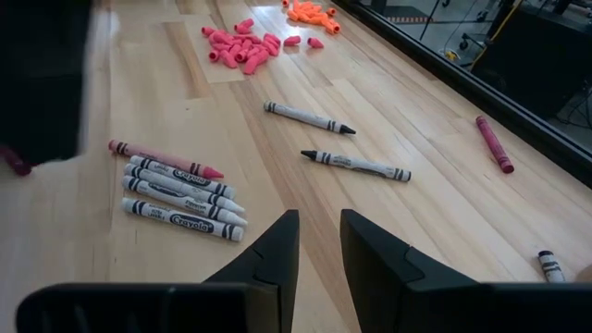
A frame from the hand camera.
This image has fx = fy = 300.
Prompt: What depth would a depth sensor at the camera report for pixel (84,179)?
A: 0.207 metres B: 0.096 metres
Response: A

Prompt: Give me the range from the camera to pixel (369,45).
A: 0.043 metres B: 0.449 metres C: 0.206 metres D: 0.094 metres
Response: B

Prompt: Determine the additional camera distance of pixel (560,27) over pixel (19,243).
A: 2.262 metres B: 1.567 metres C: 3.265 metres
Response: B

